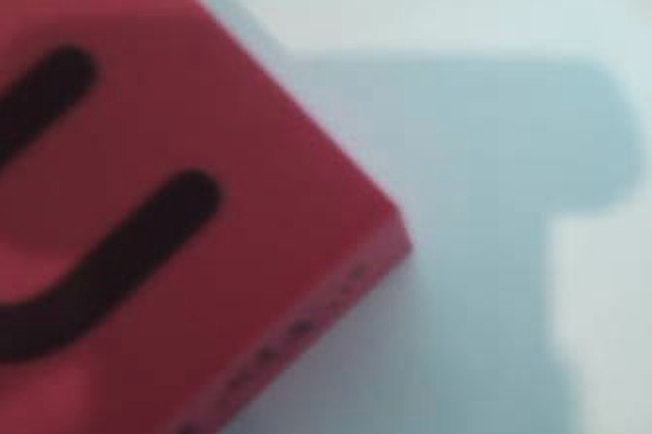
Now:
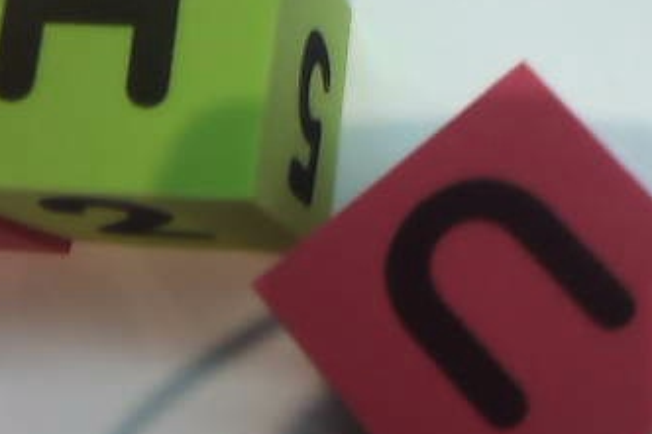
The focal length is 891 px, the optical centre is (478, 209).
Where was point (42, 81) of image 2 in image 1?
out of view
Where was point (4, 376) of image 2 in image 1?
out of view
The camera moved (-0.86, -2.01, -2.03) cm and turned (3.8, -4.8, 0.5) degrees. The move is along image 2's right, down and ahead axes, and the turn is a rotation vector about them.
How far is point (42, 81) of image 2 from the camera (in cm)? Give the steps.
Match in image 1: out of view, so can't triangulate
Depth: about 12.5 cm
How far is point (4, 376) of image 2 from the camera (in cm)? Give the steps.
Match in image 1: out of view, so can't triangulate
Depth: about 16.7 cm
